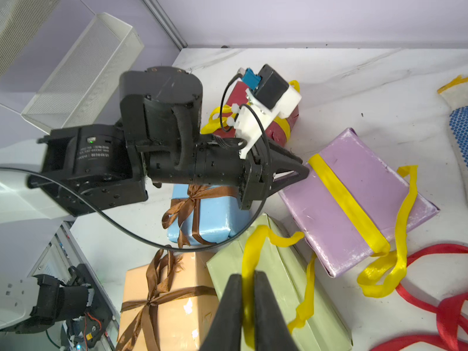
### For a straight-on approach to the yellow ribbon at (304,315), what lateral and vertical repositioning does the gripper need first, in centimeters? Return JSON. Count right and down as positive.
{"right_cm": 7, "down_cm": 15}

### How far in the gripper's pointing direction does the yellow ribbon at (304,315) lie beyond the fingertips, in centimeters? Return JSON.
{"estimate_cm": 7}

